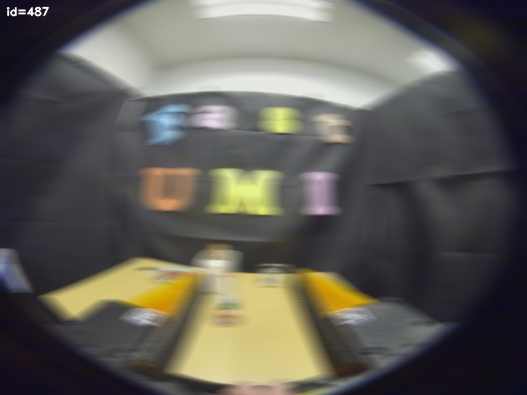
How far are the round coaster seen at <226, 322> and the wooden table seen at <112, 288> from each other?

53.1 centimeters.

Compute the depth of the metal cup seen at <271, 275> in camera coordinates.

77.0 centimeters.

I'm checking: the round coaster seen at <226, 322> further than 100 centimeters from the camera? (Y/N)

N.

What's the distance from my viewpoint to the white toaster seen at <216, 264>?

64.6 centimeters.

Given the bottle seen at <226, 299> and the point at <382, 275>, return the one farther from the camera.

The point at <382, 275>.

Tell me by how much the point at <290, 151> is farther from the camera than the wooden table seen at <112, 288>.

69.7 centimeters.

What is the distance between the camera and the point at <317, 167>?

113.4 centimeters.

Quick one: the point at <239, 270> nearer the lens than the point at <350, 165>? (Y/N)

Y.

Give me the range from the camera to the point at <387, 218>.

98.3 centimeters.

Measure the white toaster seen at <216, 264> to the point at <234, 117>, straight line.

108.2 centimeters.

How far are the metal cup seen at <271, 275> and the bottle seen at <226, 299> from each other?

37.0 centimeters.

